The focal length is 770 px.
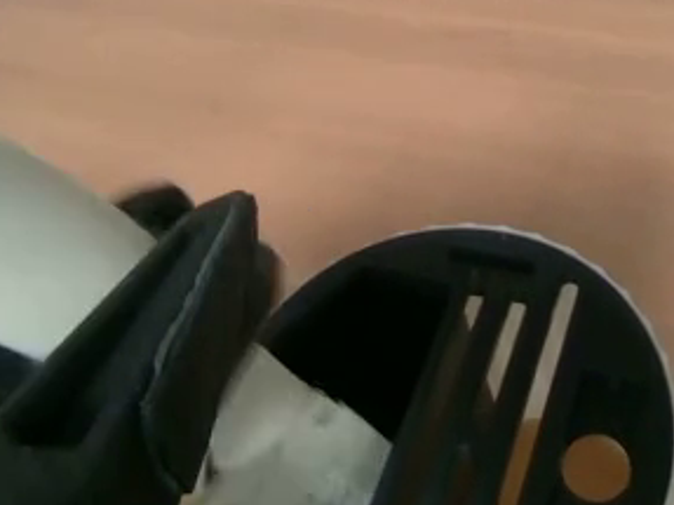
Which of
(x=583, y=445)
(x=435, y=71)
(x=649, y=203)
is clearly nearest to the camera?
(x=583, y=445)

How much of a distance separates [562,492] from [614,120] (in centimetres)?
41.6

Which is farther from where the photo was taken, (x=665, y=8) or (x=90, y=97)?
(x=90, y=97)

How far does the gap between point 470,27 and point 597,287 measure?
486 mm

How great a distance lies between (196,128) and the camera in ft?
2.31

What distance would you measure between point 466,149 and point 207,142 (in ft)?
0.74

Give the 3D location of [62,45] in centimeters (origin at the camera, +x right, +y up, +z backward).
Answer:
(-27.5, 21.3, -85.6)

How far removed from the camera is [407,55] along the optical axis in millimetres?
690

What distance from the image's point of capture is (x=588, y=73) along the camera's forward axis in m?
0.60

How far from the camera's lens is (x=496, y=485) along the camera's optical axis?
8.68 inches

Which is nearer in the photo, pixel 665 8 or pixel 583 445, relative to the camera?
pixel 583 445

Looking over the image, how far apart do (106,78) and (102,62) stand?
3.2cm

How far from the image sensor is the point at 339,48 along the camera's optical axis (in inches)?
28.59

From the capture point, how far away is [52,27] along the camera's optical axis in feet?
2.91

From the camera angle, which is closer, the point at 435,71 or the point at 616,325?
the point at 616,325

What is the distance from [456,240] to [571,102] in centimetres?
36.2

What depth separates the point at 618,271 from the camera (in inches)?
18.71

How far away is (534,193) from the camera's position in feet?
1.78

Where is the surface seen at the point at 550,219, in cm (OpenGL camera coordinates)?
(14.8, 2.3, -52.1)

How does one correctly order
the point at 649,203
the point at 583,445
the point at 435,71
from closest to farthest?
the point at 583,445 < the point at 649,203 < the point at 435,71

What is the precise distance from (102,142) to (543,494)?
1.958 feet

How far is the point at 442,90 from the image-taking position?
0.65 metres

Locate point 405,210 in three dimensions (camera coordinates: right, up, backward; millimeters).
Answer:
(51, 31, -567)
